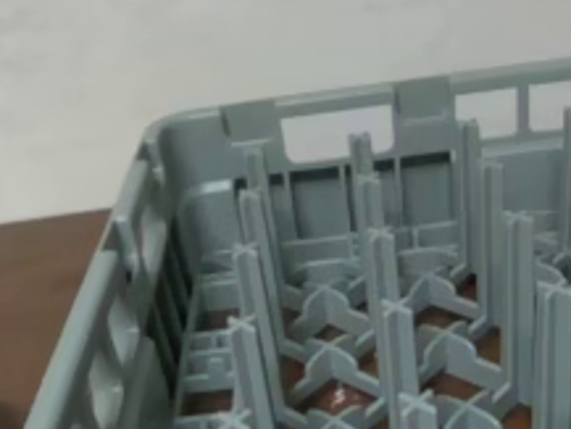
> What's the distance to the point at (493, 101) from the camera position? I need it in cm.
approximately 48.0 cm
> I want to know how far the point at (106, 25) is from the point at (269, 419). I need it in cm.
approximately 35.4 cm
> What distance separates the point at (53, 240) from the camera? I need it in cm.
approximately 59.1 cm
> Find the distance between the point at (459, 309) and the camera. I need it in cm.
approximately 42.4 cm
> Can you tell me whether the point at (269, 419) or the point at (427, 422) is closer to the camera?
the point at (427, 422)
